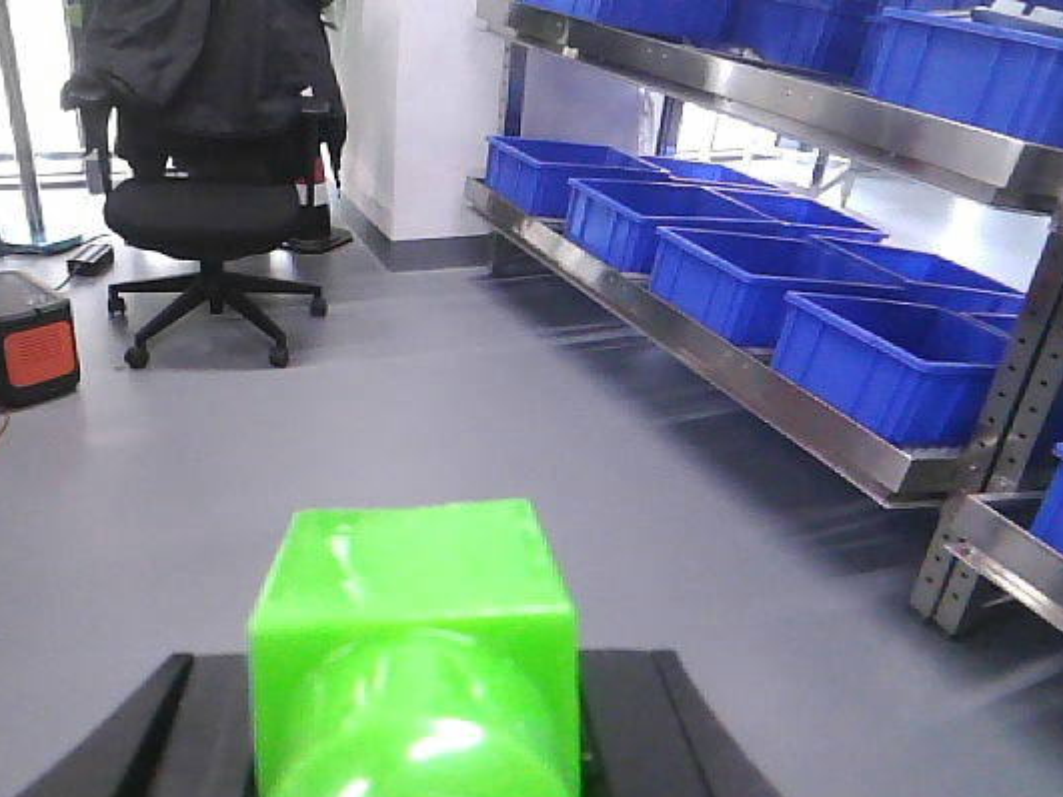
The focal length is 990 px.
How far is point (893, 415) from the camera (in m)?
1.706
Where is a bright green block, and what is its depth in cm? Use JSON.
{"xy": [411, 641], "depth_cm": 9.3}
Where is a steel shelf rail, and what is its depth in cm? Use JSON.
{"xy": [749, 389], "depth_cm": 200.3}
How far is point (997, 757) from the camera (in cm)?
161.8
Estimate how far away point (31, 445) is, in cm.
226.0
